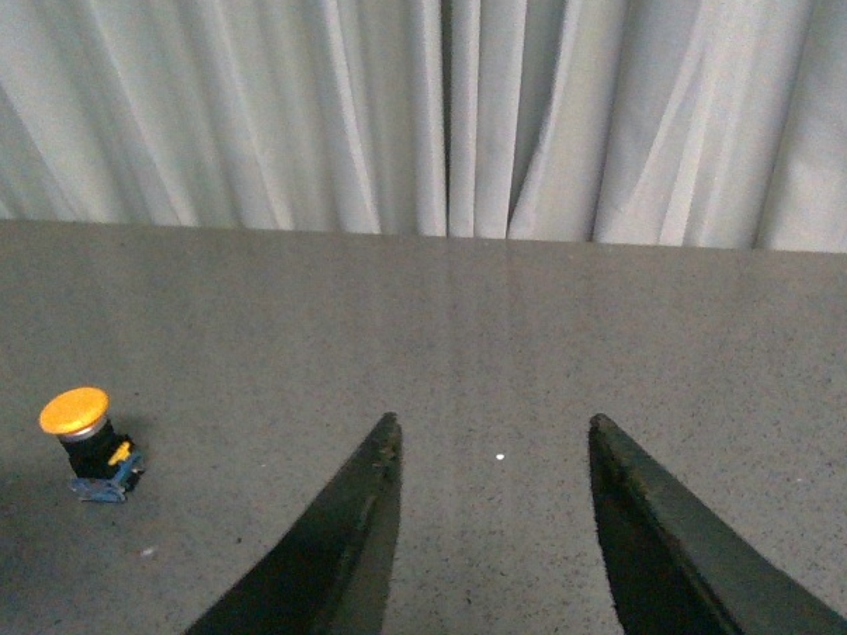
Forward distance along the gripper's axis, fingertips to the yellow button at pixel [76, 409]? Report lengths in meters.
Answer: 0.188
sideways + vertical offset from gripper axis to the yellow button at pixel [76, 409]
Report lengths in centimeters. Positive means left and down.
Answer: (24.0, 15.8)
